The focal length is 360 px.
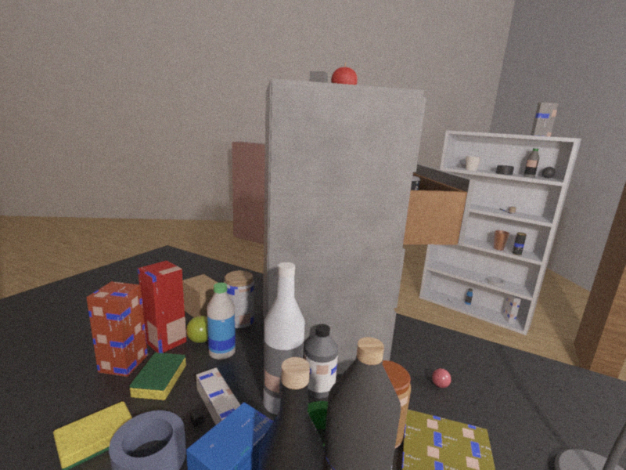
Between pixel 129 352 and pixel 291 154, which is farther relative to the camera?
pixel 129 352

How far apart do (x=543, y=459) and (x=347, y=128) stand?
69.0cm

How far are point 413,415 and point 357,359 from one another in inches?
15.17

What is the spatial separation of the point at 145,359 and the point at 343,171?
0.629 meters

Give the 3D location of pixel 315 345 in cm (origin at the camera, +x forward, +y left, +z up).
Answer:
(73.2, -0.6, -22.4)

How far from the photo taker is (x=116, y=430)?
2.030 feet

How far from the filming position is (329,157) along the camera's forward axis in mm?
670

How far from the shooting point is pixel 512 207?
2.214 meters

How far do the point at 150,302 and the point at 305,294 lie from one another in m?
0.370

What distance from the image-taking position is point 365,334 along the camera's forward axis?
0.804m

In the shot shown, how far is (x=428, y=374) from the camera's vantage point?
842 millimetres

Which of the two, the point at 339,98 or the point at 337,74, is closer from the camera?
the point at 339,98

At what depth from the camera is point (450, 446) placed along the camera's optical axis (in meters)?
0.639

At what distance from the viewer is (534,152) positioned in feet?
6.689

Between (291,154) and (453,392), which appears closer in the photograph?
(291,154)

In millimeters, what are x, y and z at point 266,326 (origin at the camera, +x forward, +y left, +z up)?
(664, 86, -168)

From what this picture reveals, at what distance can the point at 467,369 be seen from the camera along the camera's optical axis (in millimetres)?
869
